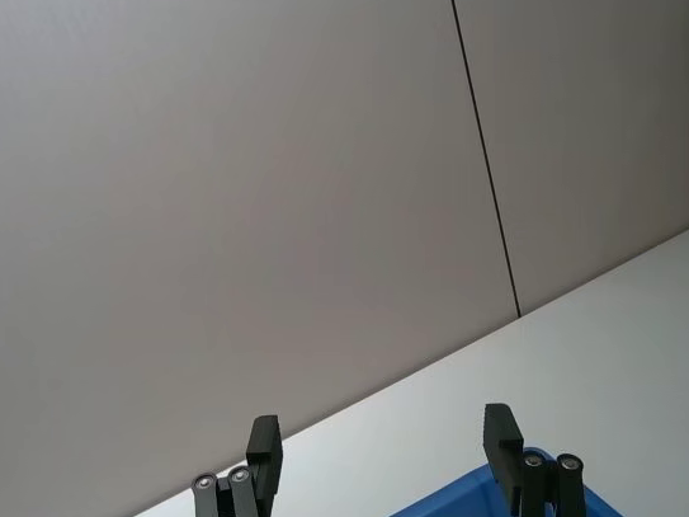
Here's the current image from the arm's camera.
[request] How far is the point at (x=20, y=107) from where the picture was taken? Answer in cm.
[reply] Its depth is about 43.4 cm.
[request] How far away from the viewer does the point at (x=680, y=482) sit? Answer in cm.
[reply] Looks like 38.2 cm.
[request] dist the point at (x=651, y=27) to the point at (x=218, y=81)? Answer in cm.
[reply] Estimated: 60.4 cm.
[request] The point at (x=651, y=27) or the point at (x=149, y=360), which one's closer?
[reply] It's the point at (x=149, y=360).
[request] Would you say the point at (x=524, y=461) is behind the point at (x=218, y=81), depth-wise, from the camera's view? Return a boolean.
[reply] false
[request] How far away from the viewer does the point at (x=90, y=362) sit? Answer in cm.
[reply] Its depth is about 48.7 cm.
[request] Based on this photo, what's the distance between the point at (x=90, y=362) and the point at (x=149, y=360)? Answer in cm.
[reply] That's roughly 5.3 cm.
